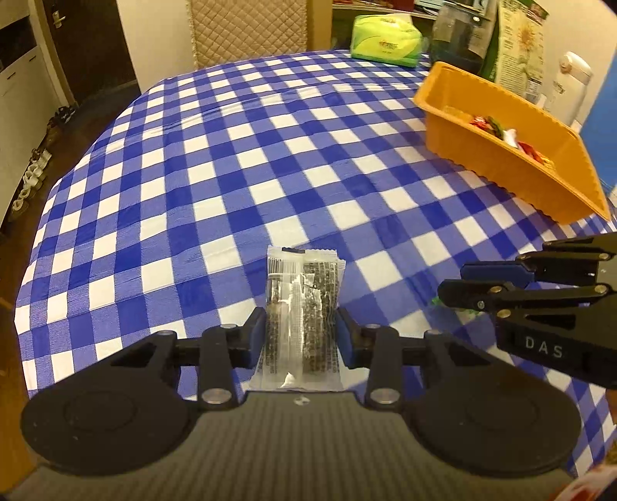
### How far is the surface at (205, 363) from where the picture was taken? Answer in cm. Number only.
7.3

### camera to the surface at (450, 123) distance pls
Answer in cm. Number only.
24.9

### What's the range from the camera to the surface at (473, 221)? Answer in cm. Number only.
24.7

### how far the surface at (368, 122) from the surface at (429, 130)
Answer in cm. Number only.
8.3

